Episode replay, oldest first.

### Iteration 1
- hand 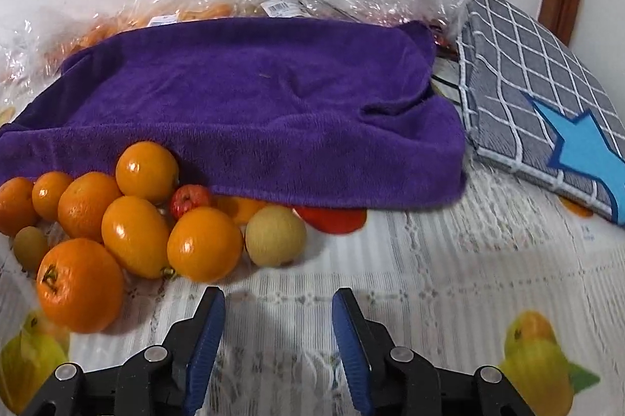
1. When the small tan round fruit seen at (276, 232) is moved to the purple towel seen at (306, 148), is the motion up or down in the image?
up

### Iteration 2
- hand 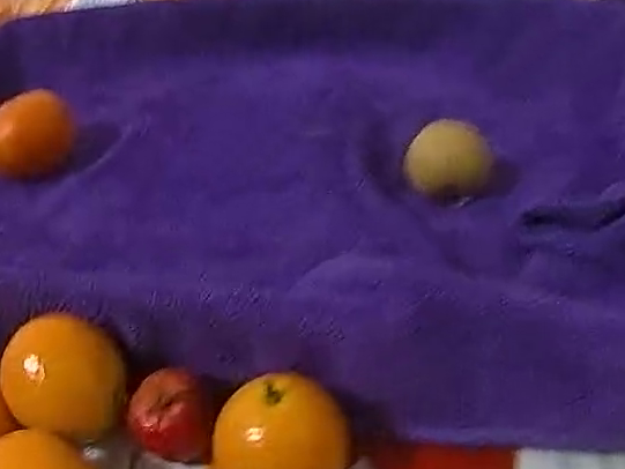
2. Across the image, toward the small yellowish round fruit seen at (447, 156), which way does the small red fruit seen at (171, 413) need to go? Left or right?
right
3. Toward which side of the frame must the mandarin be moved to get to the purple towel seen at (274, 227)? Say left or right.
right
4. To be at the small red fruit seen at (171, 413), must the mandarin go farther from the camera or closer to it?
closer

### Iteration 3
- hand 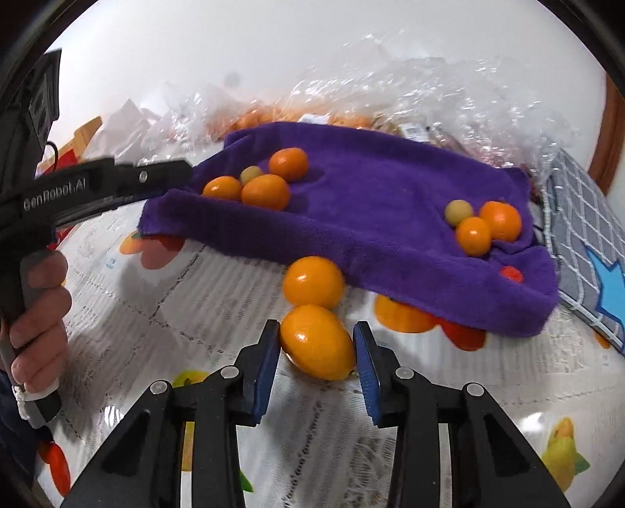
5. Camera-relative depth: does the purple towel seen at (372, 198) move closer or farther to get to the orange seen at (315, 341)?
closer
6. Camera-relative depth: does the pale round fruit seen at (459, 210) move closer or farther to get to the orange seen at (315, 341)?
closer
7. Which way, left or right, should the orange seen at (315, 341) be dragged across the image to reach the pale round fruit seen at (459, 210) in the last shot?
right
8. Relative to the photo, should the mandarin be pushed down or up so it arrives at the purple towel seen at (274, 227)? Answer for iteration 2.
down
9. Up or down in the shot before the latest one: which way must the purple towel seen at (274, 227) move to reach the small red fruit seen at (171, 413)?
down
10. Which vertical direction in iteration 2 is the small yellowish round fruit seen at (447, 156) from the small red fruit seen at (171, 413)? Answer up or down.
up
